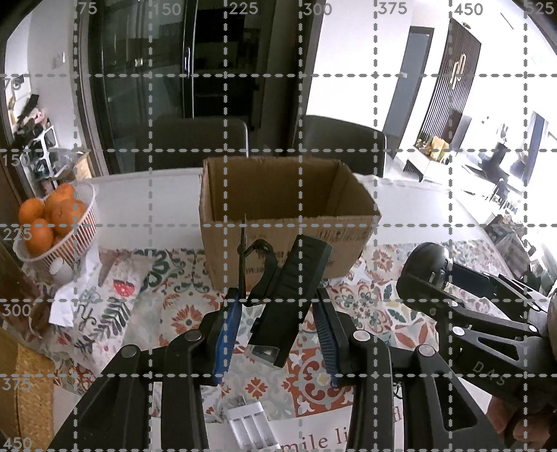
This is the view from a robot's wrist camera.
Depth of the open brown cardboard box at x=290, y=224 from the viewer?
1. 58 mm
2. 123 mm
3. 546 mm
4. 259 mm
4. 259 mm
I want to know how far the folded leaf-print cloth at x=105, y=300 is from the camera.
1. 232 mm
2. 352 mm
1. 232 mm
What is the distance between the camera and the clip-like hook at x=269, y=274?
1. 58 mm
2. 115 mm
2. 115 mm
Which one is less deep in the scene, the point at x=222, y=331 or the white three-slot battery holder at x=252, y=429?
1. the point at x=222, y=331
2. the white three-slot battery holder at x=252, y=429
1. the point at x=222, y=331
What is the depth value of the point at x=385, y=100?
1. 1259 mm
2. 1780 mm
1. 1259 mm
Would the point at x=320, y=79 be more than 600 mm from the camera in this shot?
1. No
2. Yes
2. Yes
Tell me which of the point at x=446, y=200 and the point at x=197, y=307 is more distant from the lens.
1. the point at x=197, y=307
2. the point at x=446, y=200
2. the point at x=446, y=200
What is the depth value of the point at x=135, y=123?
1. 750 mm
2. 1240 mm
2. 1240 mm
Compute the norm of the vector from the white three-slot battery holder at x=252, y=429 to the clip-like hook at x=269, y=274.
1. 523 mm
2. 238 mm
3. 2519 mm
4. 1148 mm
2. 238 mm
